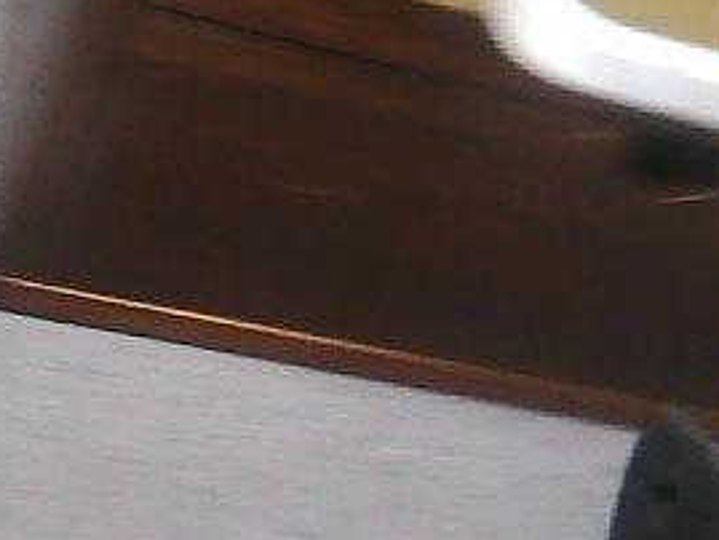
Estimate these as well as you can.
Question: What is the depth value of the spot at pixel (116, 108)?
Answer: About 32.1 centimeters

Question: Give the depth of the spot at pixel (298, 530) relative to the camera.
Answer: About 36.4 centimeters

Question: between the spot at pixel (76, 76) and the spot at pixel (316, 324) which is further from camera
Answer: The spot at pixel (316, 324)

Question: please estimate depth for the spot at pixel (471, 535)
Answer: About 39.0 centimeters

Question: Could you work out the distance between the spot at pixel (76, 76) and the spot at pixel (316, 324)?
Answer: About 11.5 centimeters

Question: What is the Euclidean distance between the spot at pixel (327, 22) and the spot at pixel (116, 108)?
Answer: About 5.7 centimeters

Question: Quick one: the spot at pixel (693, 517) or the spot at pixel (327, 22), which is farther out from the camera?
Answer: The spot at pixel (327, 22)

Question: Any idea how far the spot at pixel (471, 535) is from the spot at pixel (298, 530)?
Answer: About 5.6 centimeters

